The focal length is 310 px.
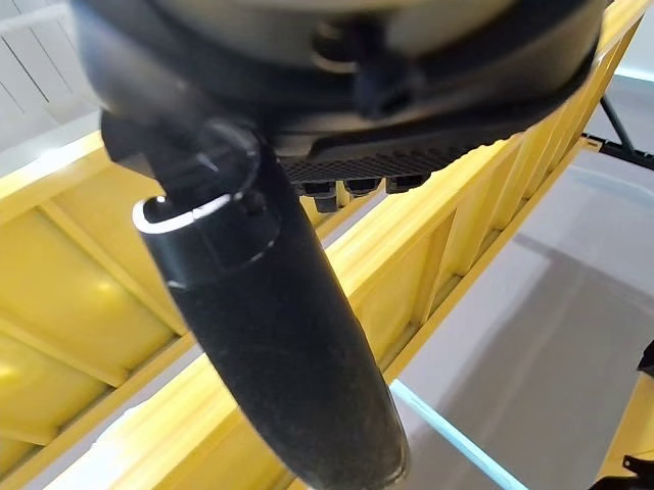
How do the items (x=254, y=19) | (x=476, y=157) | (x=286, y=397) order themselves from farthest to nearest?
(x=476, y=157) > (x=286, y=397) > (x=254, y=19)

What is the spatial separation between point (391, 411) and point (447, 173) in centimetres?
30.4

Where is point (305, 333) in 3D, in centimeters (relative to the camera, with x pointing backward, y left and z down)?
(-6.3, 0.4, 1.6)

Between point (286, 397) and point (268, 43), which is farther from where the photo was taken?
point (286, 397)

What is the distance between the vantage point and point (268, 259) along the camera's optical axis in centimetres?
5.7

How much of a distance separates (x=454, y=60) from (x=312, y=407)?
7.1cm

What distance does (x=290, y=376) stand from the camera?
6.4cm

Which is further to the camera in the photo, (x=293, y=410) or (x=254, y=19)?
(x=293, y=410)

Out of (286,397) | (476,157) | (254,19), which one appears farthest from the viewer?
(476,157)

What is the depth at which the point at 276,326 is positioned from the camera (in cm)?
6.0

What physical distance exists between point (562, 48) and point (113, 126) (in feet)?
0.247

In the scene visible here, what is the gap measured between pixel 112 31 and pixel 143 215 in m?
0.029

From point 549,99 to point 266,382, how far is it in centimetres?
7.7

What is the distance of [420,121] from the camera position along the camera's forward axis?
0.185 ft

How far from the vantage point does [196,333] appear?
63 mm

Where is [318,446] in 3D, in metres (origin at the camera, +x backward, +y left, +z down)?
(-0.074, 0.002, 0.046)

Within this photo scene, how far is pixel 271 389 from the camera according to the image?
0.213ft

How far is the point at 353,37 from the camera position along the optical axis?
0.148 feet

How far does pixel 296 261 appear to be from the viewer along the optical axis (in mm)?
61

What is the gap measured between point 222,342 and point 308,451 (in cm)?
3.7

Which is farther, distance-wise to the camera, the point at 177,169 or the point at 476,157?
the point at 476,157

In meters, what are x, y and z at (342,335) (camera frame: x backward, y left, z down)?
(-0.069, -0.004, 0.018)

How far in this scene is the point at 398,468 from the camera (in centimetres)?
9.2
